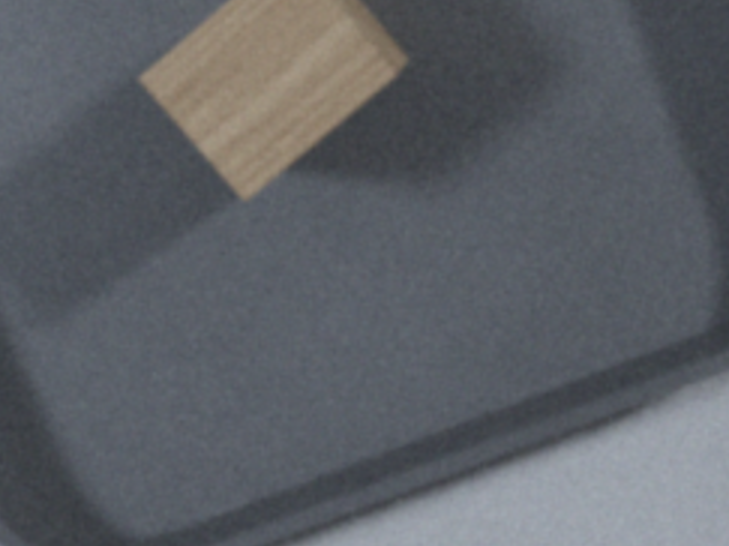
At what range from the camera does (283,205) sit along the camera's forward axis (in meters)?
0.32

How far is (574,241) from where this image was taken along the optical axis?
313 millimetres

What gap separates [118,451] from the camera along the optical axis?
33.0 centimetres

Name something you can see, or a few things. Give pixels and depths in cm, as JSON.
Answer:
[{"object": "block", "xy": [274, 70], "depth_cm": 27.1}, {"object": "tray", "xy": [421, 244], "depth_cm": 31.6}]

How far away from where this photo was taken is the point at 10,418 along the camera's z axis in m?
0.33

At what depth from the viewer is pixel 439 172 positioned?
12.31 inches

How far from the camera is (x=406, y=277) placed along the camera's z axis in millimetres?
318

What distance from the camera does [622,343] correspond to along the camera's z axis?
0.32 meters
